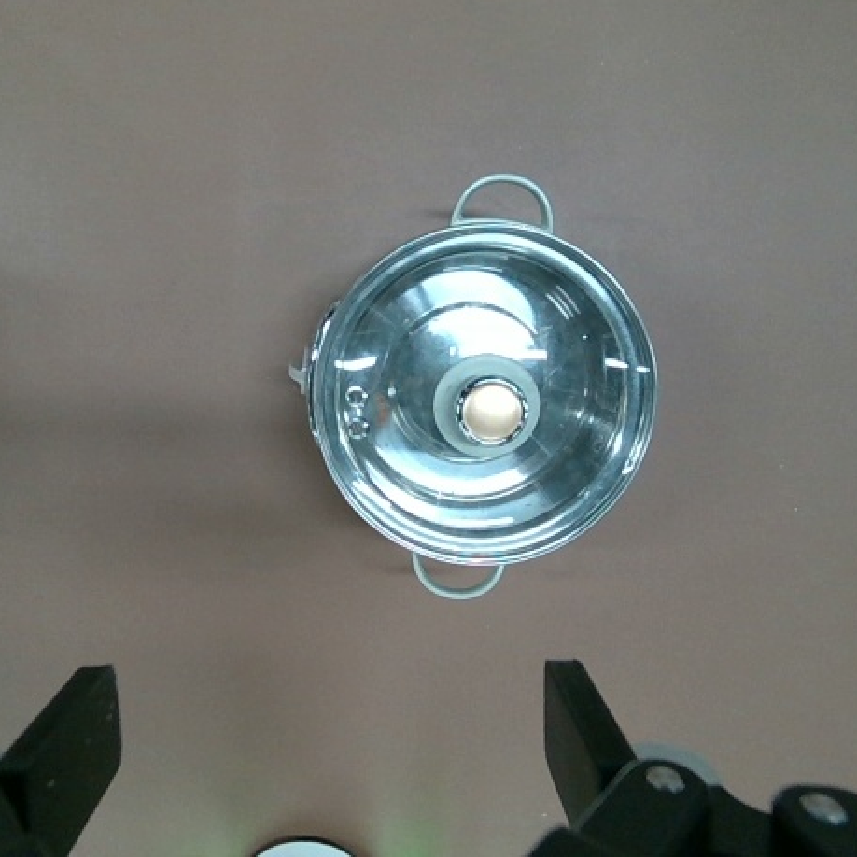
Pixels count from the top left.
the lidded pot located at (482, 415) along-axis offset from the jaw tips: 0.295 meters
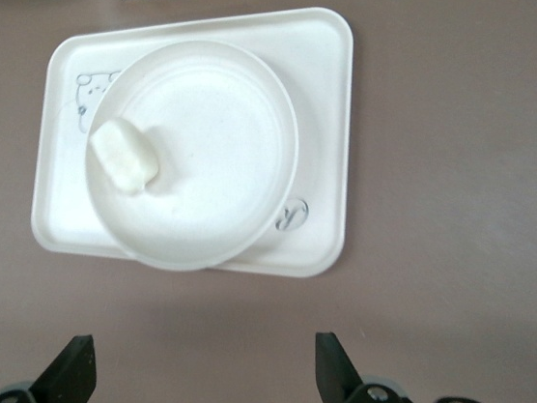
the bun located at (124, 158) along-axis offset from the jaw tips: 0.152 meters
